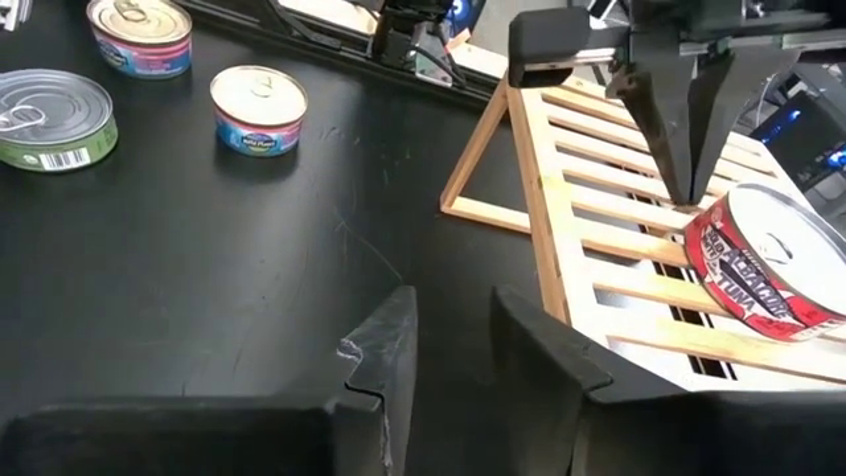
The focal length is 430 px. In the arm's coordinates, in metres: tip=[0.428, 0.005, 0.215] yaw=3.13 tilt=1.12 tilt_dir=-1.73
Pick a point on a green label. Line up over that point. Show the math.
Green label: pixel (64, 155)
Going straight down, the gripper lands: below the picture
Gap right in the picture ~ -0.236 m
Gap up in the picture ~ 0.198 m
Picture right, in the arm's axes = (cos(yaw), sin(yaw)) = (cos(3.13), sin(3.13)) = (-1.000, 0.012)
Picture up, in the arm's axes = (-sin(yaw), cos(yaw)) = (-0.012, -1.000)
Move = gap right * picture right + gap up * picture up = -0.236 * (-1.000, 0.012) + 0.198 * (-0.012, -1.000) = (0.234, -0.201) m
Target = tip + move = (0.428, 0.005) + (0.234, -0.201) = (0.662, -0.196) m
Length of the move = sqrt(0.234**2 + (-0.201)**2) = 0.308 m
Lined up already (within 0.02 m)? 0.308 >= 0.02, so no
